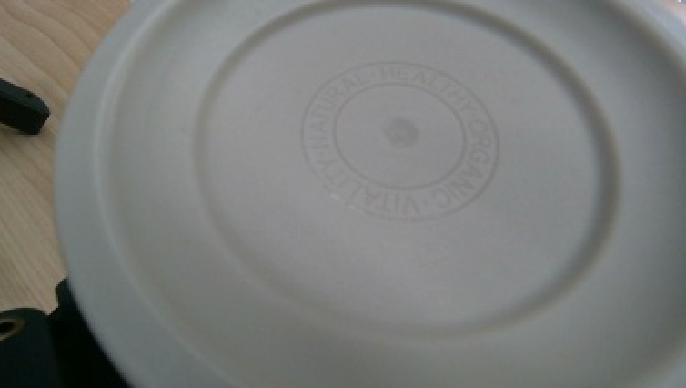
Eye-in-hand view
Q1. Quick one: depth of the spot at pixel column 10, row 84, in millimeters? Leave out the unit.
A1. 188

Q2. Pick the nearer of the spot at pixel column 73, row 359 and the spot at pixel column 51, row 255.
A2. spot at pixel column 73, row 359

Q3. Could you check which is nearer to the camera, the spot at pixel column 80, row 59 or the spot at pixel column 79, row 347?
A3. spot at pixel column 79, row 347

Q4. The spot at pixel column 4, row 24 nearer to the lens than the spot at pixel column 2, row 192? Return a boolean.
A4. False

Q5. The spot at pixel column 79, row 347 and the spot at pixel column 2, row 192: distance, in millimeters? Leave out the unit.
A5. 180

